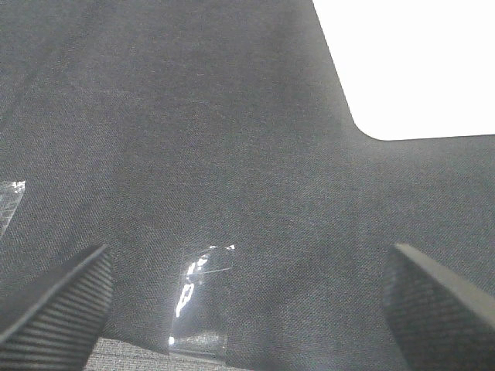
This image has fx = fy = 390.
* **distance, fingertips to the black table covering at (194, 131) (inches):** 12
